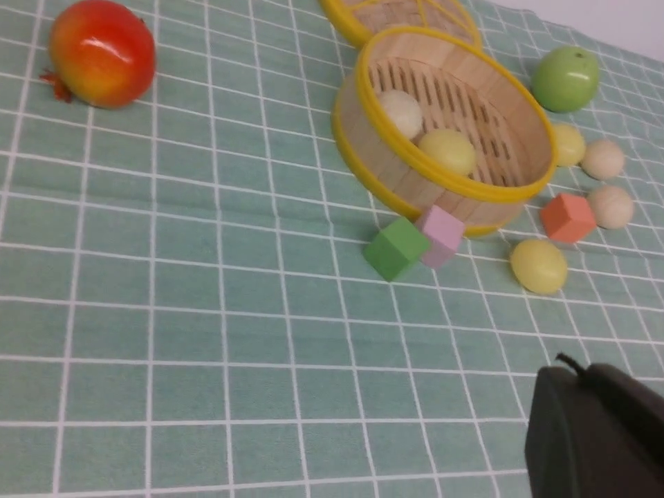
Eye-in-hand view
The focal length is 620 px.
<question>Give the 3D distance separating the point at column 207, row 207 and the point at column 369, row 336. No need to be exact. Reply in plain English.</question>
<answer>The distance from the point at column 207, row 207 to the point at column 369, row 336 is 6 in.</answer>
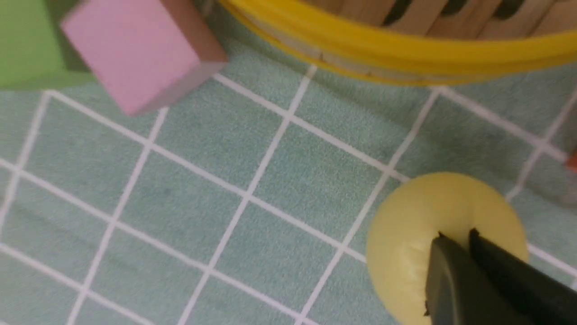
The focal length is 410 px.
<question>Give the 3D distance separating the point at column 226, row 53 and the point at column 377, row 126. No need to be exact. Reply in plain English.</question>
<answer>The distance from the point at column 226, row 53 to the point at column 377, row 126 is 3 in.</answer>
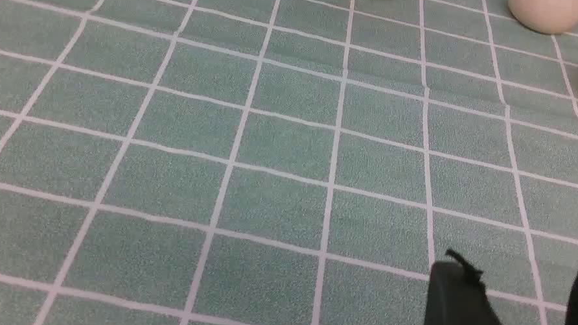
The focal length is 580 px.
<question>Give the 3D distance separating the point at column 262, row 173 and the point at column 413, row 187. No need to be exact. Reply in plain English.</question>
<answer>The distance from the point at column 262, row 173 to the point at column 413, row 187 is 3 in.</answer>
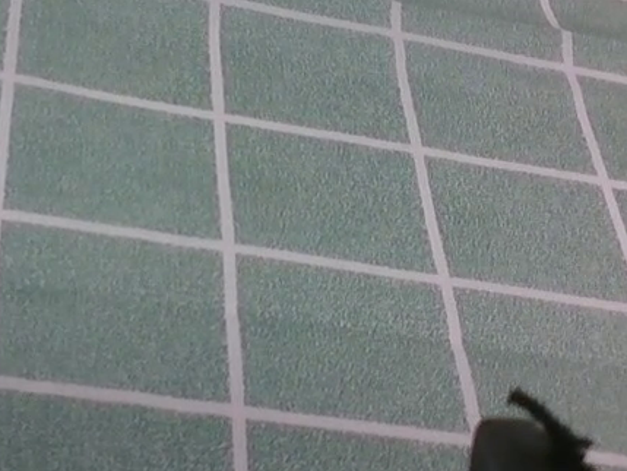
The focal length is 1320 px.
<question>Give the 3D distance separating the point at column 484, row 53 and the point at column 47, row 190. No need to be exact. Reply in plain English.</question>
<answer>The distance from the point at column 484, row 53 to the point at column 47, row 190 is 5 in.</answer>
